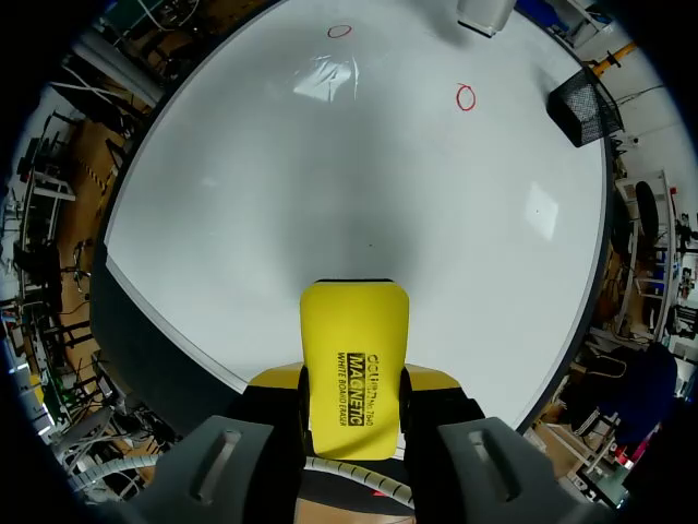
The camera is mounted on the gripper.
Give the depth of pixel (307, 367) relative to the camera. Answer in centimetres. 9.8 cm.
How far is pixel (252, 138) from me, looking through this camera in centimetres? 16.5 cm.
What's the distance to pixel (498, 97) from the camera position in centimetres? 16.7 cm.
